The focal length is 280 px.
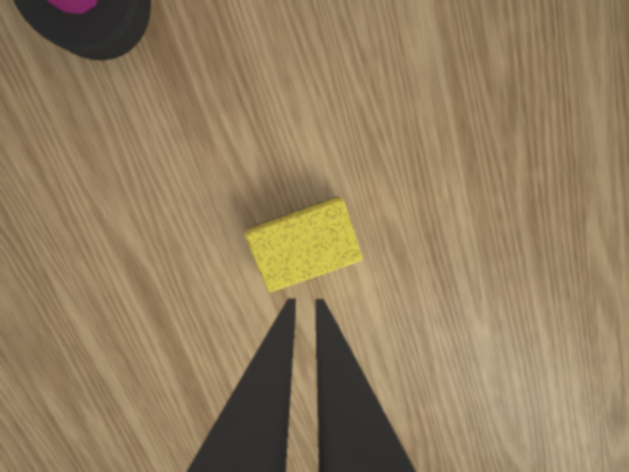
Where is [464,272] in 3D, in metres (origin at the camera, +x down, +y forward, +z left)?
(0.035, 0.274, -0.146)

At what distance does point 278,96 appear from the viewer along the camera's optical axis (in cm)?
23.4

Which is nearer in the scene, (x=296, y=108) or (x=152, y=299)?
(x=296, y=108)

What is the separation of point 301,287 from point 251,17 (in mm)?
228

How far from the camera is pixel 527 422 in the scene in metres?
0.32

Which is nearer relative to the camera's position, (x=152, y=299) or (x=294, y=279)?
(x=294, y=279)

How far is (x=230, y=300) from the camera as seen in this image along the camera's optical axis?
10.67 inches

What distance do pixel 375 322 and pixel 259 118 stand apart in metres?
0.22

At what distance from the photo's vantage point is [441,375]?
0.979 ft

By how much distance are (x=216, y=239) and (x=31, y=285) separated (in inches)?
6.98

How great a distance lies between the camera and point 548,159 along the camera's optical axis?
254 mm

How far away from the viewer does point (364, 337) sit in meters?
0.28

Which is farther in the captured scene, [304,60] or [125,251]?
[125,251]

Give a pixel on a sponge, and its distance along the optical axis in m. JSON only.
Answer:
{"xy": [304, 243], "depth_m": 0.235}

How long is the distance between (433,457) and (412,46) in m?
0.42

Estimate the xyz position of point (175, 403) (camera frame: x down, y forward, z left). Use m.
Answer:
(0.174, 0.293, 0.145)

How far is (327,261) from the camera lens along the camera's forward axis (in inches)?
9.41

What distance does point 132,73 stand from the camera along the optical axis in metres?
0.23
